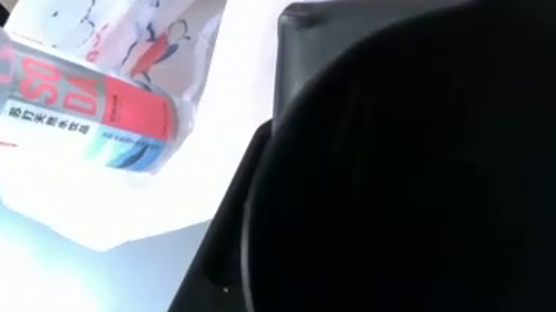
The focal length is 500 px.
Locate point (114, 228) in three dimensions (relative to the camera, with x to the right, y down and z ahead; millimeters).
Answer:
(-94, 42, 299)

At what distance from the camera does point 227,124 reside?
28.6cm

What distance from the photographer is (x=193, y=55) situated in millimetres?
364

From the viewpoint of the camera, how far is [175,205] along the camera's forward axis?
0.962ft

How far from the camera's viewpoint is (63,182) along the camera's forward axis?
1.006 ft

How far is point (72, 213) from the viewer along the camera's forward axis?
0.303 metres

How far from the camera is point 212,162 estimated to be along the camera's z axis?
0.938 ft

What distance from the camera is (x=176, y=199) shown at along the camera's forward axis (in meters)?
0.293

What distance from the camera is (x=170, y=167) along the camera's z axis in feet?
0.973

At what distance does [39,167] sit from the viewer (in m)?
0.297
